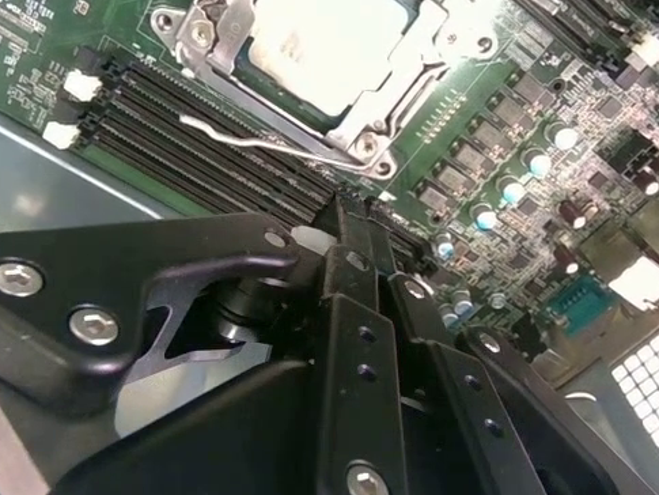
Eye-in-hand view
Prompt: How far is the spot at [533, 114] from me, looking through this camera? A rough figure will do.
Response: 0.20 m.

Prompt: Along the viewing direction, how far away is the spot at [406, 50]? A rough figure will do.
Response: 0.18 m.

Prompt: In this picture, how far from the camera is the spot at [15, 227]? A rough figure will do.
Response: 0.21 m.

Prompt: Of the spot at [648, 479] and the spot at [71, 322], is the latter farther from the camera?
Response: No.

